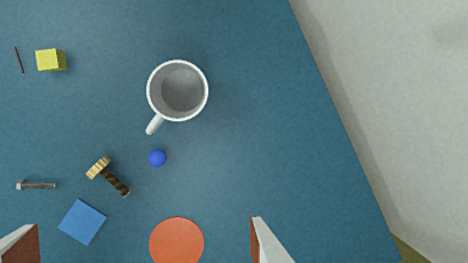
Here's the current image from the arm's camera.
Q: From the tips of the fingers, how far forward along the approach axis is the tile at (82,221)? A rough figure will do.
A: That'd be 32 cm.
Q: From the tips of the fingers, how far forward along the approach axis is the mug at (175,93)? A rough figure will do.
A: That'd be 34 cm.
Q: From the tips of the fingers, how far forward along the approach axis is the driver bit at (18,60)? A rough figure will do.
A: That'd be 34 cm.
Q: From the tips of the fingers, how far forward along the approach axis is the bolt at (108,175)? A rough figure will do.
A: That'd be 31 cm.
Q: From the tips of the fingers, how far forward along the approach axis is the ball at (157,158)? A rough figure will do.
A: That'd be 31 cm.
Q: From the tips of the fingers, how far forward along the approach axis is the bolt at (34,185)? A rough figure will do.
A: That'd be 31 cm.
